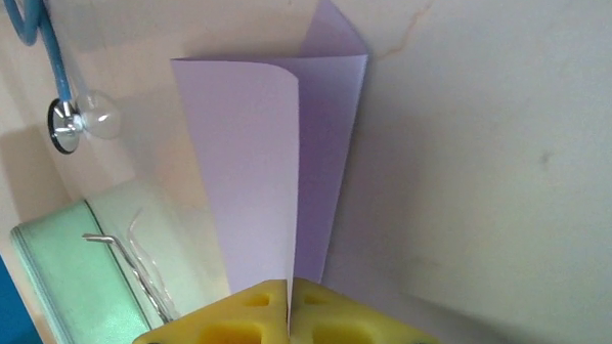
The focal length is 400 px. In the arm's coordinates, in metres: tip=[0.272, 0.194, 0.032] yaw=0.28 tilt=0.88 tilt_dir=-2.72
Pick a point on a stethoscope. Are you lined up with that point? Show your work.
Stethoscope: at (90, 113)
Where the gripper would land if lowered vertically: (351, 256)
Gap right in the picture ≈ -0.252 m
Gap up in the picture ≈ -0.055 m (measured parallel to the ground, though from here the point appears above the landing spot)
Picture right, in the arm's axes = (cos(yaw), sin(yaw)) = (cos(0.28), sin(0.28)) = (0.961, 0.276)
Picture up, in the arm's axes = (-sin(yaw), cos(yaw)) = (-0.276, 0.961)
Move = gap right × picture right + gap up × picture up = -0.252 × (0.961, 0.276) + (-0.055) × (-0.276, 0.961) = (-0.227, -0.122) m
New position = tip + move = (0.272, 0.194) + (-0.227, -0.122) = (0.045, 0.072) m
Length of the move = √((-0.227)² + (-0.122)²) = 0.258 m
Lined up (within 0.02 m)? 0.258 ≥ 0.02, so no
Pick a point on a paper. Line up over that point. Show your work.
Paper: at (269, 121)
Where the gripper would land if lowered vertically: (351, 256)
Gap right in the picture ≈ -0.029 m
Gap up in the picture ≈ 0.028 m
Picture right, in the arm's axes = (cos(yaw), sin(yaw)) = (cos(0.28), sin(0.28)) = (0.961, 0.276)
Picture up, in the arm's axes = (-sin(yaw), cos(yaw)) = (-0.276, 0.961)
Move = gap right × picture right + gap up × picture up = -0.029 × (0.961, 0.276) + 0.028 × (-0.276, 0.961) = (-0.036, 0.019) m
New position = tip + move = (0.272, 0.194) + (-0.036, 0.019) = (0.236, 0.213) m
Length of the move = √((-0.036)² + 0.019²) = 0.041 m
Lined up already (within 0.02 m)? 0.041 ≥ 0.02, so no
